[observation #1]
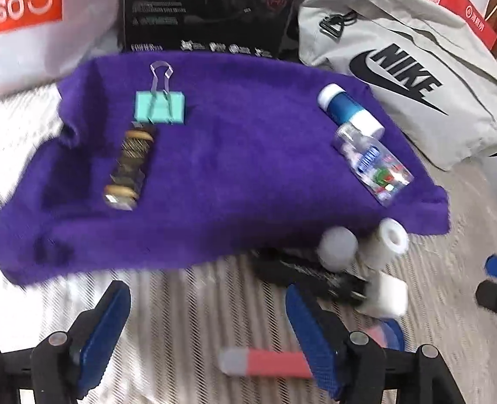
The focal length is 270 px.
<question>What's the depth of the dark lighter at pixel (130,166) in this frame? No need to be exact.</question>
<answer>7 inches</answer>
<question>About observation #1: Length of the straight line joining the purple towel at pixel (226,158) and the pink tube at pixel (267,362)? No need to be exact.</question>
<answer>6 inches</answer>
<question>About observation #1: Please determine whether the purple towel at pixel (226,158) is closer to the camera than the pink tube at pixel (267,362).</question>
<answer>Nope</answer>
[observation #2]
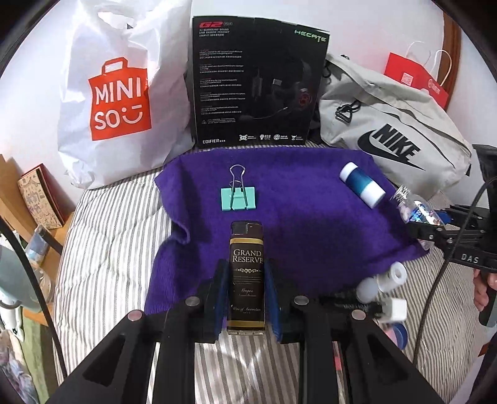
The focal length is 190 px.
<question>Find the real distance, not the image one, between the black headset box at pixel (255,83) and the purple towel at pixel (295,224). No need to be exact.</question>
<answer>9 inches</answer>
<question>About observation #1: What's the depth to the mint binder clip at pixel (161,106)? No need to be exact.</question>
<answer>8 inches</answer>
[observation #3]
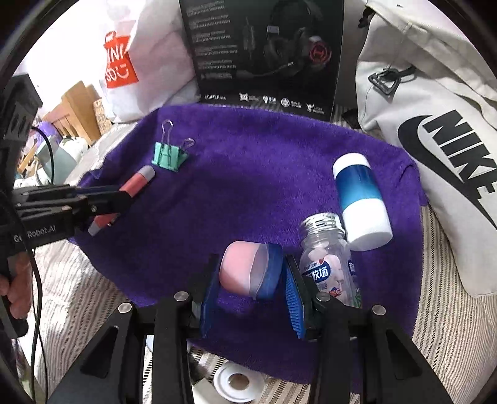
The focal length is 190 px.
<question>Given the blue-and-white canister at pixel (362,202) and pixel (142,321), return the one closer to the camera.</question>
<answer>Pixel (142,321)</answer>
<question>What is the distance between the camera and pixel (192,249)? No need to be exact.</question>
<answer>6 inches</answer>
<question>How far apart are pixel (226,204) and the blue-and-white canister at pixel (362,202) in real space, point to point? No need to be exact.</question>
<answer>4 inches</answer>
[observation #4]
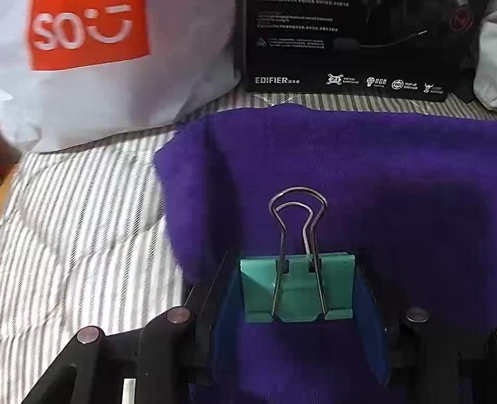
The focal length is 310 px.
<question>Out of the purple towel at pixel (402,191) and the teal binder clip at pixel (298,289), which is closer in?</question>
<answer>The teal binder clip</answer>
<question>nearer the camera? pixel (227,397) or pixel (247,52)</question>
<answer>Pixel (227,397)</answer>
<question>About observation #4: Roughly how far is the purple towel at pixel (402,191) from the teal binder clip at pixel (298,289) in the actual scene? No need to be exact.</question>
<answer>5 inches</answer>
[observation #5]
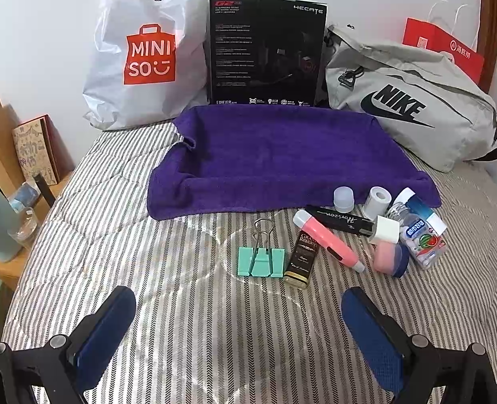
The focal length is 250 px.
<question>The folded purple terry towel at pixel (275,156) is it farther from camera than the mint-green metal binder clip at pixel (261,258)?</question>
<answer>Yep</answer>
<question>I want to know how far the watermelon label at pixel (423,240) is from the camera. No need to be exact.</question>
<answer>8 inches</answer>
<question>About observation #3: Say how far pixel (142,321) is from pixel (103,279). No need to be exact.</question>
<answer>5 inches</answer>
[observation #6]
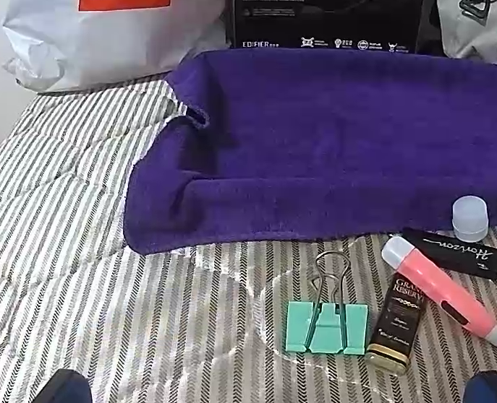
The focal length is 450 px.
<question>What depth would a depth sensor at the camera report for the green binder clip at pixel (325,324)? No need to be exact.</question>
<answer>9 inches</answer>
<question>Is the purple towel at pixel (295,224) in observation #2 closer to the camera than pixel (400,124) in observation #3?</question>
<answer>Nope</answer>
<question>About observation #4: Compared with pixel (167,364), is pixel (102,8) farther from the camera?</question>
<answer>Yep</answer>
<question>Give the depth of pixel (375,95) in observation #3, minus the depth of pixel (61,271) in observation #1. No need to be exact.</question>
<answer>1 inch</answer>
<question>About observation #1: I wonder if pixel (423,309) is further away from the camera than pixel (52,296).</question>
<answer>Yep</answer>
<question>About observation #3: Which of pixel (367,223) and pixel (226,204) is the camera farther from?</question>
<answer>Pixel (226,204)</answer>
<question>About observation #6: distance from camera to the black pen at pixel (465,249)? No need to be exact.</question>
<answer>10 inches</answer>
